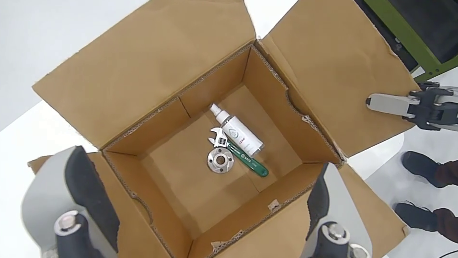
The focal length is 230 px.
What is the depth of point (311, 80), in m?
0.348
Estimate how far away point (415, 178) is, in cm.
118.4
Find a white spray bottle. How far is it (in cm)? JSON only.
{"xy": [237, 134], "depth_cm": 48.8}
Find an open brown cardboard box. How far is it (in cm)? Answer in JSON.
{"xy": [282, 123], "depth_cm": 48.1}
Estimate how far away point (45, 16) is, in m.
1.224
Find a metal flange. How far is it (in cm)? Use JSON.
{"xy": [220, 161], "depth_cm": 51.7}
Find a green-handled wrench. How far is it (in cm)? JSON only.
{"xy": [244, 158], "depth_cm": 50.4}
